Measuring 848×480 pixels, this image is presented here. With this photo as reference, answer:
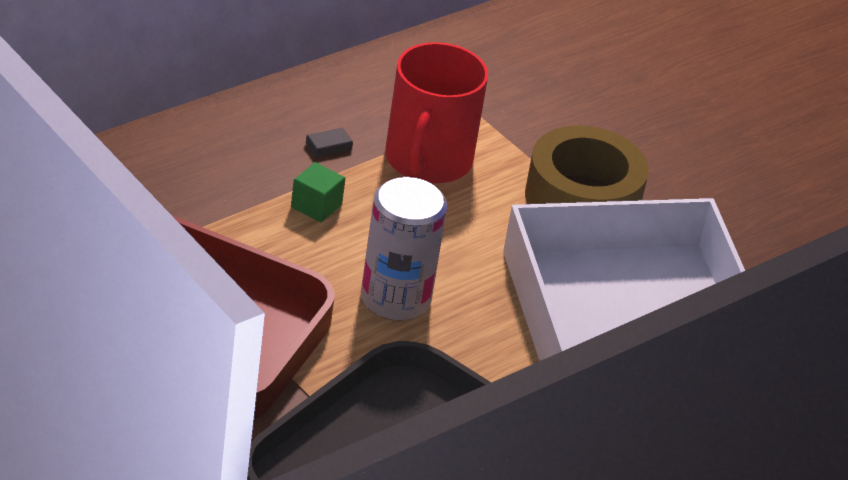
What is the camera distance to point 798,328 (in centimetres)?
168.9

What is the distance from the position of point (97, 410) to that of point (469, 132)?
847mm

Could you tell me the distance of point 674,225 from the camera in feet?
7.730

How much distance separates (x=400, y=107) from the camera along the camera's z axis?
2.373m

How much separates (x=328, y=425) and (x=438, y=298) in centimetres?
20.7

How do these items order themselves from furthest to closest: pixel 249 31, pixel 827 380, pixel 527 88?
pixel 249 31, pixel 527 88, pixel 827 380

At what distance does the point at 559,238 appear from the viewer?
7.670 ft

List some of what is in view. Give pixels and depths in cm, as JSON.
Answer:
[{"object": "cube", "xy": [318, 192], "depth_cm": 232.0}, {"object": "can", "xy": [403, 248], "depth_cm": 218.6}]

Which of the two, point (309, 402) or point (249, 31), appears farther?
point (249, 31)

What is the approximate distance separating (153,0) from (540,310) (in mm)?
654

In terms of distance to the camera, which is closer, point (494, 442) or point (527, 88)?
point (494, 442)

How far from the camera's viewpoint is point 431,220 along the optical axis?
85.63 inches

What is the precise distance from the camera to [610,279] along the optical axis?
232.4 cm

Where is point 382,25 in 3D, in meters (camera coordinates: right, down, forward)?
(-0.049, -0.253, 2.890)

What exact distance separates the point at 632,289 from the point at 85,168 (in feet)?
2.993

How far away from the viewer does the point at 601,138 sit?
2417mm

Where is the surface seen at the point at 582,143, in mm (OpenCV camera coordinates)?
(156, -95, 2419)

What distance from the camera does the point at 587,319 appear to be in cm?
227.6
